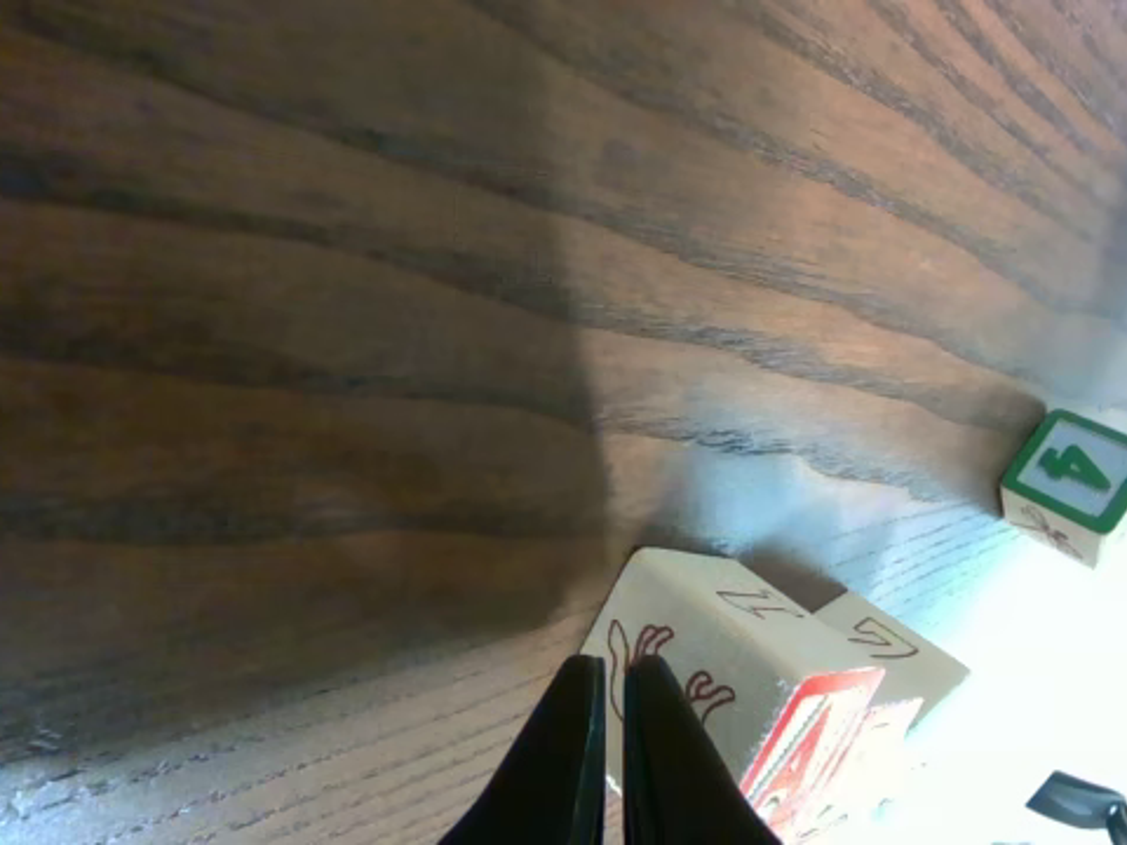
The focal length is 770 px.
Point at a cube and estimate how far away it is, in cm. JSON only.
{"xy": [923, 672], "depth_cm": 14.9}
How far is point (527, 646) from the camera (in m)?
0.10
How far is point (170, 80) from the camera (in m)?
0.05
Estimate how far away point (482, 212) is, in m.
0.07
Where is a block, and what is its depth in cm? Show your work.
Position in the image: (1081, 477)
Edge pixels: (1045, 540), (1110, 429)
Apparent size = √((1110 − 1045)² + (540 − 429)²) = 129 px
Real size ≈ 3.6 cm
Distance from the camera = focal length × real size ÷ apparent size = 770 × 3.6 ÷ 129 = 21.5 cm
